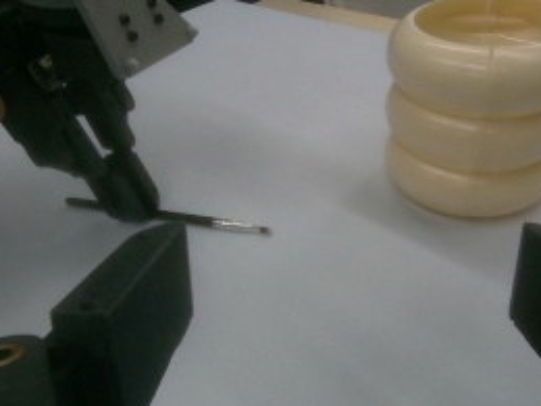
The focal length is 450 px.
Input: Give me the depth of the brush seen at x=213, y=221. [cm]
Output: approx. 28.5 cm
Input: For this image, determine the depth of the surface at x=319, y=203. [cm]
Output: approx. 28.8 cm
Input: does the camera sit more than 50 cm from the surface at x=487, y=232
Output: nope
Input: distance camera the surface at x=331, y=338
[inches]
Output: approx. 8.3 in
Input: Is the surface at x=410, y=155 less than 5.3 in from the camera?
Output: nope
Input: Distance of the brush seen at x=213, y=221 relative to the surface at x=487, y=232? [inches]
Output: approx. 6.4 in
